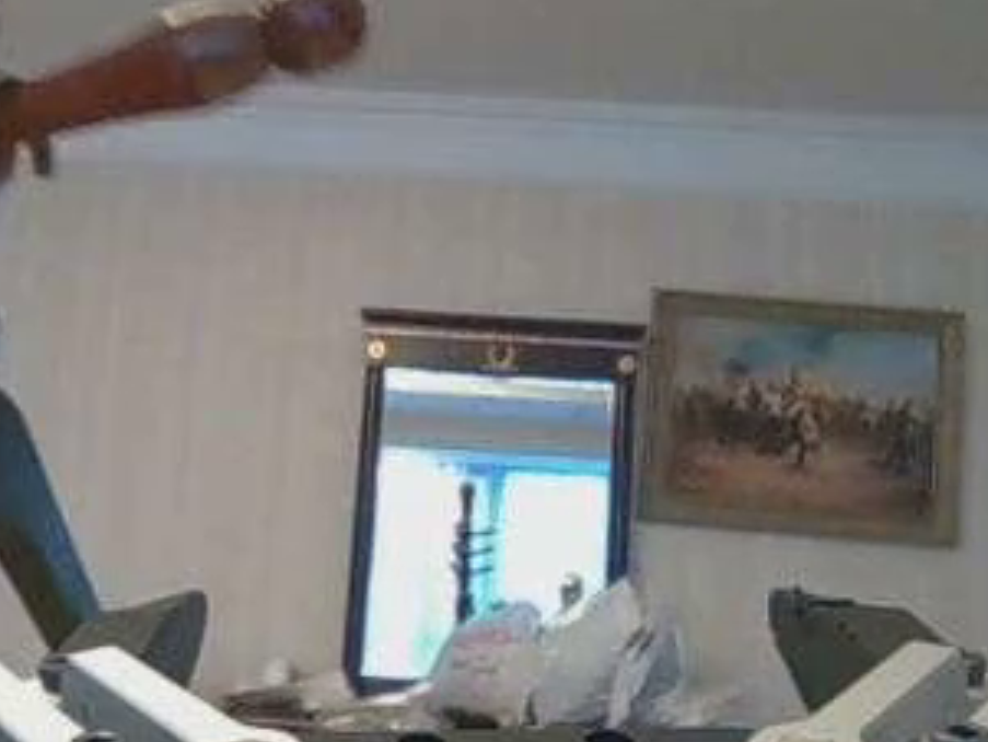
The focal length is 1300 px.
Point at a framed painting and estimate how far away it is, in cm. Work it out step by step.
Position in the image: (802, 418)
Edges: (647, 406), (961, 430)
Size in pixels = √((961 − 647)² + (430 − 406)²) = 315 px
Real size ≈ 81.6 cm
Depth = focal length × real size / size in pixels = 1300 × 81.6 / 315 = 336.8 cm
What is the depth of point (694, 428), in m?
3.410
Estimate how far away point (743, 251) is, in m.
3.500
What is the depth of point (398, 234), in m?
3.561
